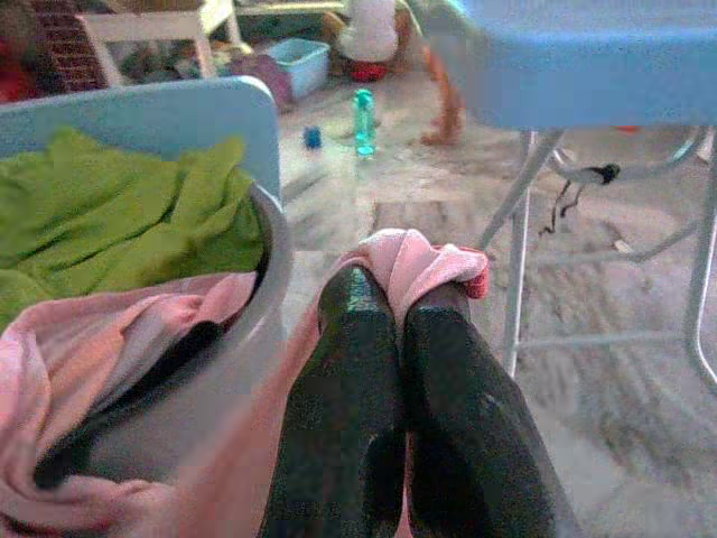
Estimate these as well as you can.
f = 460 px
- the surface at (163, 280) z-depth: 13 inches.
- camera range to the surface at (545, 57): 9 inches.
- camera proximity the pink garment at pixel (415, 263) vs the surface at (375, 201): The pink garment at pixel (415, 263).
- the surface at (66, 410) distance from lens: 9 inches.
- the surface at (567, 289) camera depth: 41 inches.
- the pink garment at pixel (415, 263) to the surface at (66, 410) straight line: 8 inches.
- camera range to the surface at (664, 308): 39 inches.
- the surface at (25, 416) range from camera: 8 inches.
